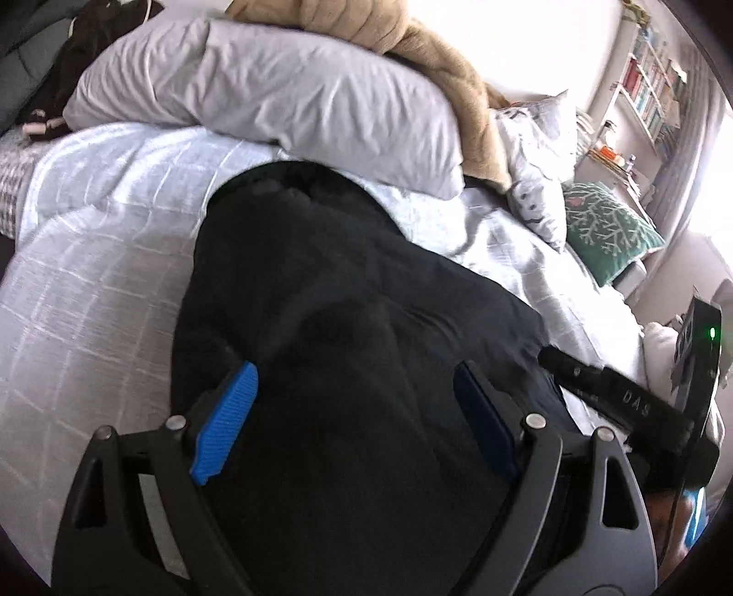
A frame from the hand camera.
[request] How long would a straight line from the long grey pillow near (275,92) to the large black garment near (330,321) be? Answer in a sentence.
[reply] The direct distance between the long grey pillow near (275,92) and the large black garment near (330,321) works out to 0.390 m.
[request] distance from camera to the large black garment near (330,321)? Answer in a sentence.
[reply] The range from the camera to the large black garment near (330,321) is 0.121 m.
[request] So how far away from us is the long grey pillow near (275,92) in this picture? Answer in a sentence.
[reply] From the viewpoint of this photo, the long grey pillow near (275,92) is 0.329 m away.
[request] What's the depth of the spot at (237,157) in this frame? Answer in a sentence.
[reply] The estimated depth of the spot at (237,157) from the camera is 0.346 m.
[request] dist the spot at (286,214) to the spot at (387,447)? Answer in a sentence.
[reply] The actual distance between the spot at (286,214) and the spot at (387,447) is close to 0.127 m.
